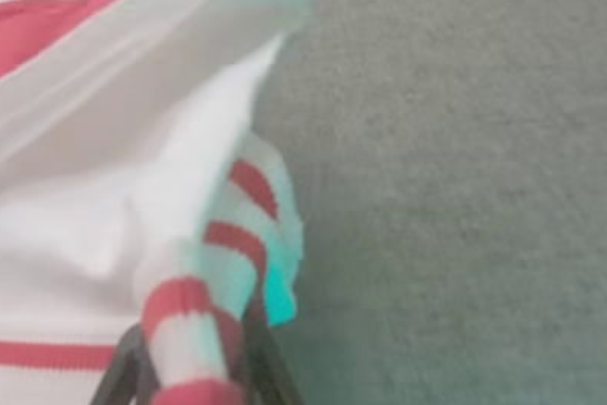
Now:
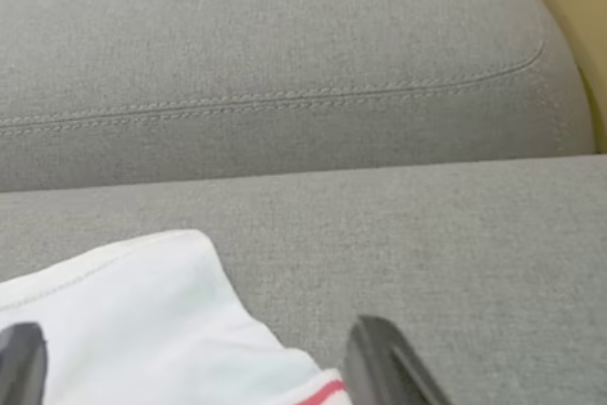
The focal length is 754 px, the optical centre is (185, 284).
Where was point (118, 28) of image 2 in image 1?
out of view
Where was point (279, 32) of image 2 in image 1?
out of view
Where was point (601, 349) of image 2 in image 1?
out of view
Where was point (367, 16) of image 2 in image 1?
out of view
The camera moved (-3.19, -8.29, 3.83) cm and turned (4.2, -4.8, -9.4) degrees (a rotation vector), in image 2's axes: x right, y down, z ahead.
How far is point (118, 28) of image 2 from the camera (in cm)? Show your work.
Match in image 1: out of view, so can't triangulate
Estimated depth ≈ 52.2 cm
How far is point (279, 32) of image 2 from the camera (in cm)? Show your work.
Match in image 1: out of view, so can't triangulate
Estimated depth ≈ 48.3 cm
